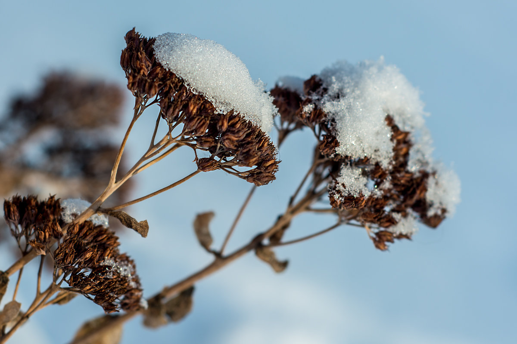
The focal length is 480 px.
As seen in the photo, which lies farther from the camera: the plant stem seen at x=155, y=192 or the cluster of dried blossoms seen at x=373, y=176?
The cluster of dried blossoms.
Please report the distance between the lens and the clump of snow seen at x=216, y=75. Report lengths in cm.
13.0 centimeters.
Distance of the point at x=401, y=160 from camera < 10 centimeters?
No.
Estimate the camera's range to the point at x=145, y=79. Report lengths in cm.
12.7 centimeters.
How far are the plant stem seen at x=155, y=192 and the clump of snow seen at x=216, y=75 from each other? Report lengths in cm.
3.6 centimeters.
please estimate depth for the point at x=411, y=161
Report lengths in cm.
16.7 centimeters.
